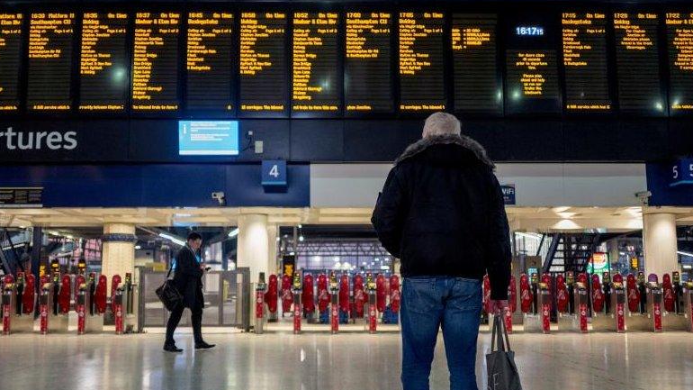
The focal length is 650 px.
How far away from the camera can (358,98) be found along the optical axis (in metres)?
11.2

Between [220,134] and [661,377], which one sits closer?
[661,377]

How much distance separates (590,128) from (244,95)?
6075 millimetres

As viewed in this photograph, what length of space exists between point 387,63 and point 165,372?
687 centimetres

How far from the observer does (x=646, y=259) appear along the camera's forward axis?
43.1 feet

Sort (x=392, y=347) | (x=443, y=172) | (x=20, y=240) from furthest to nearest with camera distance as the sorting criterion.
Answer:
1. (x=20, y=240)
2. (x=392, y=347)
3. (x=443, y=172)

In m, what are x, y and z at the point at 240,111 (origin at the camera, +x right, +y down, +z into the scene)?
(-1.83, -1.44, 11.08)

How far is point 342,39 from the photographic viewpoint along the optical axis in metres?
11.2

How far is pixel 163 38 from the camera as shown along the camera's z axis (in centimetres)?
1109

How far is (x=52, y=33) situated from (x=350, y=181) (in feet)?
19.0

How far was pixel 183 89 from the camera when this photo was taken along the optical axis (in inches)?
434

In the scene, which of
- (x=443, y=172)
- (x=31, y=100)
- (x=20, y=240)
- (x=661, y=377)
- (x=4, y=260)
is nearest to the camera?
(x=443, y=172)

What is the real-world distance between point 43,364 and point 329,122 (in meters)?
6.17

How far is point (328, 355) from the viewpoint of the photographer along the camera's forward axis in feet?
26.4

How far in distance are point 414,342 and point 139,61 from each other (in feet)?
30.4

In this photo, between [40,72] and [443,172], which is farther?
[40,72]

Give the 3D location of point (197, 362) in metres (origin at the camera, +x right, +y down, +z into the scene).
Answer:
(-1.67, 1.88, 7.12)

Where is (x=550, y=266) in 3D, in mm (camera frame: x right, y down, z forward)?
(6981, 2449, 22541)

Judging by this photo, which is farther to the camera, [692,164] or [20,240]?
[20,240]

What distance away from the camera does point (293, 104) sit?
36.6ft

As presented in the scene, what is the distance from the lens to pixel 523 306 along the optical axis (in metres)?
13.0

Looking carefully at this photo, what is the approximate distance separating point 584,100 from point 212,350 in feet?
24.9

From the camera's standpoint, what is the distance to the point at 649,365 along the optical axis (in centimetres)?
706
